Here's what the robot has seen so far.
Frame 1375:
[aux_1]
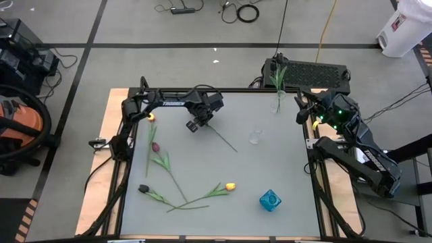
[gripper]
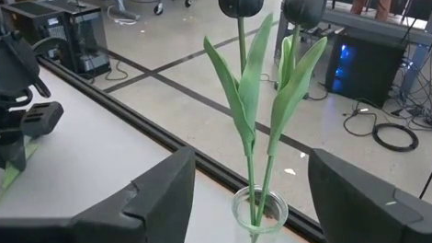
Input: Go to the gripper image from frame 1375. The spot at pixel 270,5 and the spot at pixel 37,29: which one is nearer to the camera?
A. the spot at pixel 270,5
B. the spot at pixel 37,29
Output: B
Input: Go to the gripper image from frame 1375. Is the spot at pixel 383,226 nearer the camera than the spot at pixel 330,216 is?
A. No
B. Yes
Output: B
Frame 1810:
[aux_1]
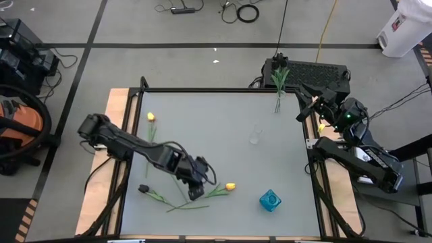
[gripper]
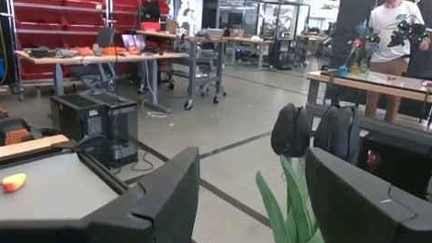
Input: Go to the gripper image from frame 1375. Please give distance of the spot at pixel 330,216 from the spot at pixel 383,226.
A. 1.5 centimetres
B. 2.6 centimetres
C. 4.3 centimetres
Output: B
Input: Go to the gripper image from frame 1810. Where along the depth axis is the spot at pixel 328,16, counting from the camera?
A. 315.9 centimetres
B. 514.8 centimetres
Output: B
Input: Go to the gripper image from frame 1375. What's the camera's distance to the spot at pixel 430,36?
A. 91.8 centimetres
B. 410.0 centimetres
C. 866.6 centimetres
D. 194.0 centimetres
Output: D
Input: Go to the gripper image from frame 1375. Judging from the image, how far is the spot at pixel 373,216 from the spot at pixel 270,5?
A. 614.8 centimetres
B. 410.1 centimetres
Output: B
